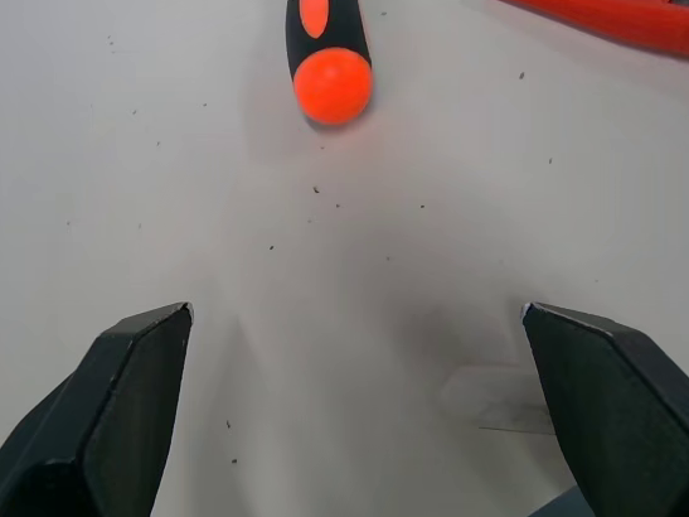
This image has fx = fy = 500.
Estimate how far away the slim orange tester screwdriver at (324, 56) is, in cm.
14.8
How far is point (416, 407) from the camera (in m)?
0.105
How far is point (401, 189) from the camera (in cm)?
12.9
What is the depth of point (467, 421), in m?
0.101
